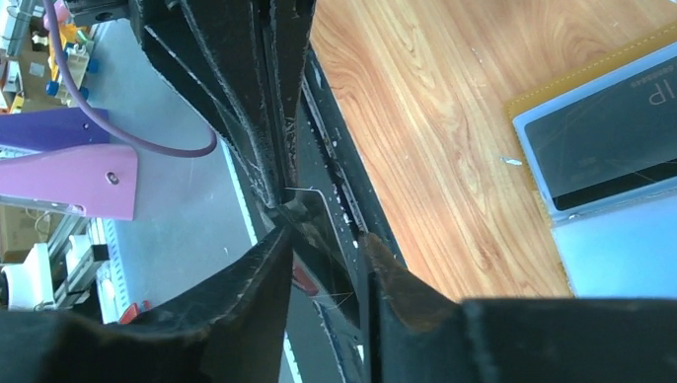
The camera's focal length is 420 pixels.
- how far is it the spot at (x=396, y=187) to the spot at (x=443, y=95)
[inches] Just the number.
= 3.0
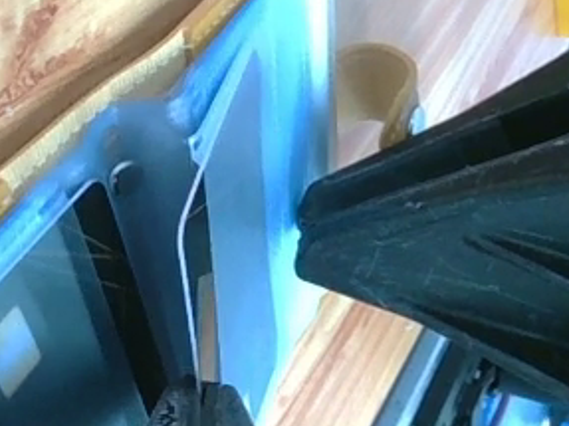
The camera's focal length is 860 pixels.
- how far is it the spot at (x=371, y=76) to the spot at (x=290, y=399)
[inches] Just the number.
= 3.5
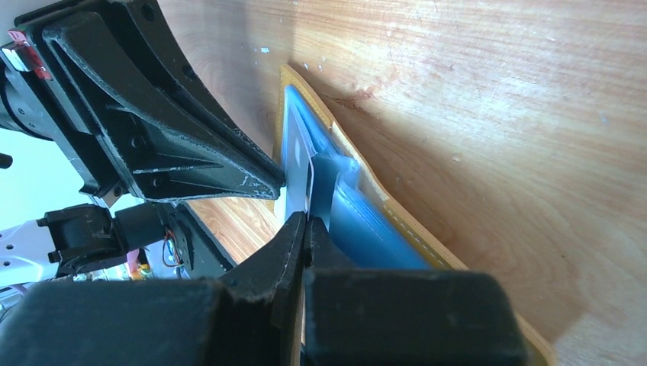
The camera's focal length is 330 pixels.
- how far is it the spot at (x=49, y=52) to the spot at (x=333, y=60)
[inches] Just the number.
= 4.6
